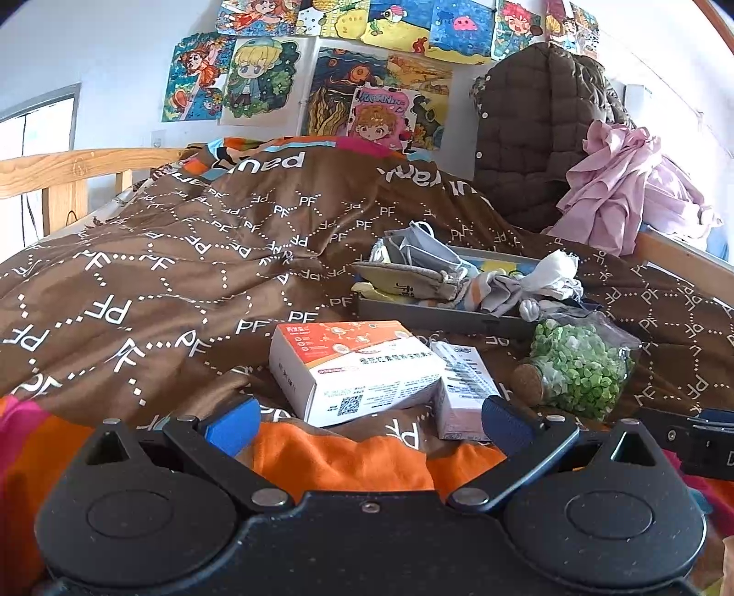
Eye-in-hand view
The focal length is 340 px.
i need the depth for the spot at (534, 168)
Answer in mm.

844 millimeters

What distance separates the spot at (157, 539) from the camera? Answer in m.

0.041 meters

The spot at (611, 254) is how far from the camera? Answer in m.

0.548 meters

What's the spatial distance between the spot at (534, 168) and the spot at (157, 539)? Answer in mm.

1058 millimeters

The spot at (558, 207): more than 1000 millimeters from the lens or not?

no

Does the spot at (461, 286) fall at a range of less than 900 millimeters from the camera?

yes

